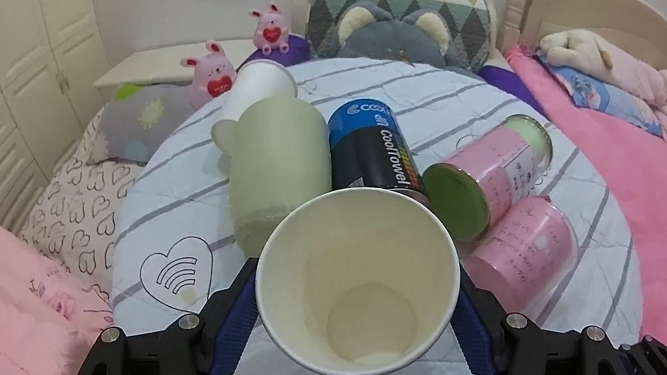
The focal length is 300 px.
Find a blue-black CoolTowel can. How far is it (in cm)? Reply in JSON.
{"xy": [376, 148], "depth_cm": 19.7}
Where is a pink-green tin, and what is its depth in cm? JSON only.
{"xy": [491, 176], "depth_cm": 18.3}
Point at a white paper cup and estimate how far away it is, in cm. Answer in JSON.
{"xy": [357, 281], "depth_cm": 13.9}
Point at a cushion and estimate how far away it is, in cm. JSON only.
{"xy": [470, 30], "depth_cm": 86.3}
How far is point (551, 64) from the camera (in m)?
0.847
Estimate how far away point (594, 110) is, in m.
0.729
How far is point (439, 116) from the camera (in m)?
0.338
